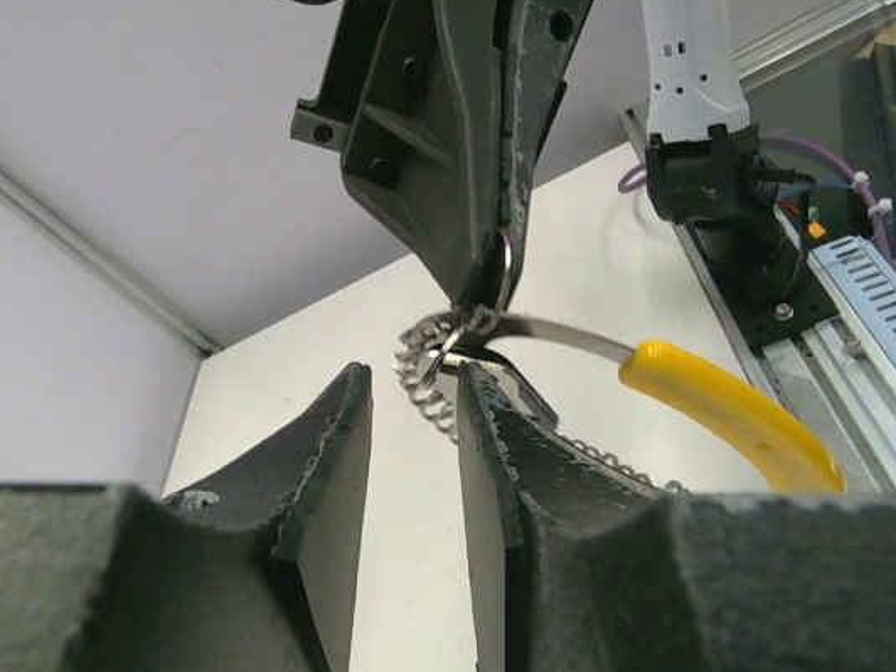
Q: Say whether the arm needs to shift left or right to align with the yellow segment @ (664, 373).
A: right
